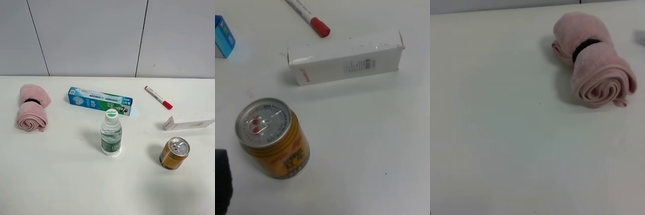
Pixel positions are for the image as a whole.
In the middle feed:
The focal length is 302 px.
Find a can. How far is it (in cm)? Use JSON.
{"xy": [272, 138], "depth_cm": 31.0}
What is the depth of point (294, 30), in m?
0.533
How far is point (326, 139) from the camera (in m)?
0.409
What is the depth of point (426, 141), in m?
0.401
